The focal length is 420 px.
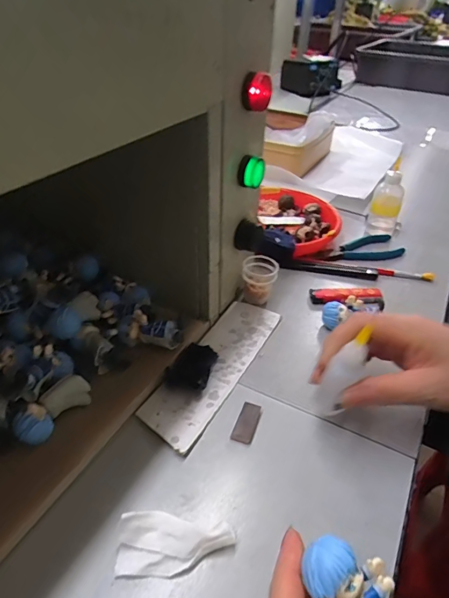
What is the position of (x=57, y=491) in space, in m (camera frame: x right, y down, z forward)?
(-0.116, 0.135, 0.291)

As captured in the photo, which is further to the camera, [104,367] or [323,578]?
[104,367]

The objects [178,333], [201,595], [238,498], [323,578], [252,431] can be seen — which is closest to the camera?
[323,578]

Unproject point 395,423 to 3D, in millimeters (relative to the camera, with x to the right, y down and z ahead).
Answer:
(137, 100, 336)

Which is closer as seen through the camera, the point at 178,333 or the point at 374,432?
the point at 374,432

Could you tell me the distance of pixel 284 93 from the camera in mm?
1339

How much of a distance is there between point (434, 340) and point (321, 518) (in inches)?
5.69

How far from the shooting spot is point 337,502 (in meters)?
0.292

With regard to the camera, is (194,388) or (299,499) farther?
(194,388)

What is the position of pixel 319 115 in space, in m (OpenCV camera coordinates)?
(0.175, -0.336, 0.764)

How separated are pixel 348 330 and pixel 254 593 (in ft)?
0.580

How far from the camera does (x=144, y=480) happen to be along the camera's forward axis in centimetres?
29.8

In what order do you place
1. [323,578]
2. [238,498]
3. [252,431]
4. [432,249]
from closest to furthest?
[323,578], [238,498], [252,431], [432,249]

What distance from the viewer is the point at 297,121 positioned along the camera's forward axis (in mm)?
909

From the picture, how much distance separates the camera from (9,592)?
24.4cm

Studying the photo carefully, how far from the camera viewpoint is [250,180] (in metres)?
0.379

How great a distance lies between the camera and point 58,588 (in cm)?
24.5

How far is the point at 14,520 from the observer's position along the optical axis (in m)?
0.274

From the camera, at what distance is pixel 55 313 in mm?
357

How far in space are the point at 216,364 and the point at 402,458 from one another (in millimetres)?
171

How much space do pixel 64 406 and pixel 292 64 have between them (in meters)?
1.255

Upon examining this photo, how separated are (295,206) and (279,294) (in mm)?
226

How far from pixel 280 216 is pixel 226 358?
0.302 metres
